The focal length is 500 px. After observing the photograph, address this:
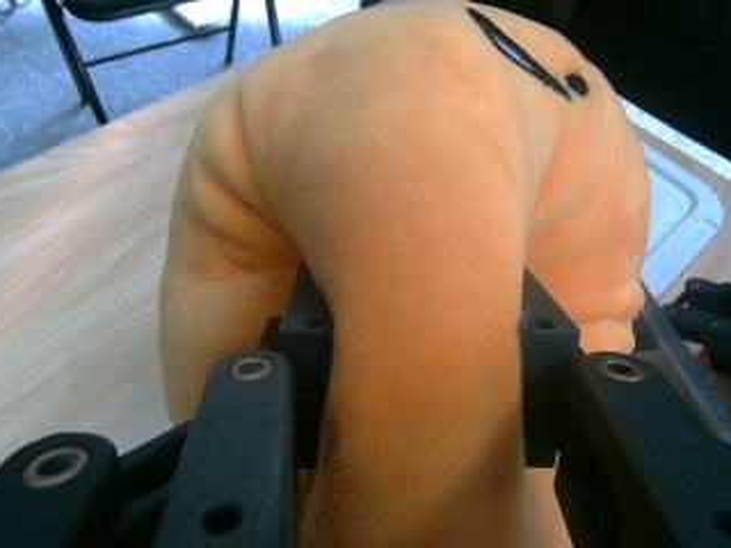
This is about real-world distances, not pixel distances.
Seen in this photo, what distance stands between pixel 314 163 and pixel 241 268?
0.04 meters

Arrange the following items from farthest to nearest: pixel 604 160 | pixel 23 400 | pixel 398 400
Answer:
pixel 23 400 → pixel 604 160 → pixel 398 400

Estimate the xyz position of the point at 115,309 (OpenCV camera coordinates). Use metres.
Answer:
(-0.161, 0.023, 0.316)

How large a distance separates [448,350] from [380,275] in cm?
1.5

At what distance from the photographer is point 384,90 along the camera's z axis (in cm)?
8.4

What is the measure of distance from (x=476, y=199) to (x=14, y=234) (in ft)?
1.22

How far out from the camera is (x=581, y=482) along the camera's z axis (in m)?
0.07

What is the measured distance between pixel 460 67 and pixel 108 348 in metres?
0.29

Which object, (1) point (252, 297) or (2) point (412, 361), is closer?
(2) point (412, 361)

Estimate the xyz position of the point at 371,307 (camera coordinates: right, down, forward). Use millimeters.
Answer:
(1, 5, 77)

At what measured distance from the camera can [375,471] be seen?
0.07m

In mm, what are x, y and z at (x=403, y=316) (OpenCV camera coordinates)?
(6, 6, 75)

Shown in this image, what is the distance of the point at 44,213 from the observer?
35.4cm

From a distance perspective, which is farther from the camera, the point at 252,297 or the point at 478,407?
the point at 252,297

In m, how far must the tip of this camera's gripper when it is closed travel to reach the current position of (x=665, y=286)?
0.33

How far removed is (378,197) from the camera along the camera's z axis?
0.258 feet

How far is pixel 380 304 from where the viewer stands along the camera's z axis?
0.08 meters

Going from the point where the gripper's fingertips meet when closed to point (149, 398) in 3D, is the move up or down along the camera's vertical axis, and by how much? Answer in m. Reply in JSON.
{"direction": "down", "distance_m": 0.065}

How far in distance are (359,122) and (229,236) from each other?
46 mm

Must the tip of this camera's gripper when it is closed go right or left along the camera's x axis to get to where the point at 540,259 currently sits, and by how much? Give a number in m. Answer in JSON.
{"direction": "right", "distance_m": 0.030}

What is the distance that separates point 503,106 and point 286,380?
0.06 m

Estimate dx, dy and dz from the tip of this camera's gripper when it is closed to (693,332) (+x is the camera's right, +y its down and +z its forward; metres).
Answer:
(0.167, 0.024, 0.152)

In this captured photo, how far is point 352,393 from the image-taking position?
75 millimetres

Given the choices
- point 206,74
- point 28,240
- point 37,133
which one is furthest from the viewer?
point 206,74

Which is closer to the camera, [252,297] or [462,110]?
[462,110]

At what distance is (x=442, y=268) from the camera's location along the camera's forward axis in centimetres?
7.5

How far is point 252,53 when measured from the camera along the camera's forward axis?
4.909 ft
